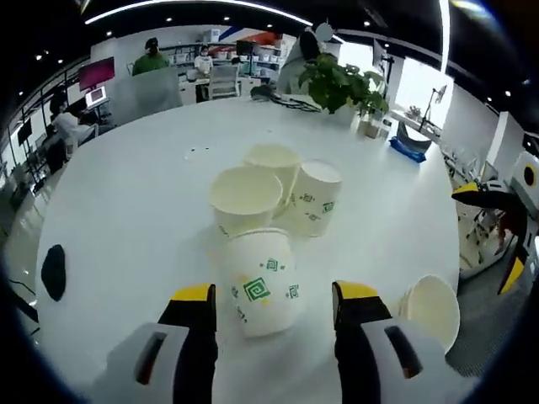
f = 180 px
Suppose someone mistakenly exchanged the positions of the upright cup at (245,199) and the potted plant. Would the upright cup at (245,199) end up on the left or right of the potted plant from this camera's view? right
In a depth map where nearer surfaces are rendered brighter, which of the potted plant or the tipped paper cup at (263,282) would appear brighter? the tipped paper cup
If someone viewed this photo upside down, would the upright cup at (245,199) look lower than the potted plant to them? no
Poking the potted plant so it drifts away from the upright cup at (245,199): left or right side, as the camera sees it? left
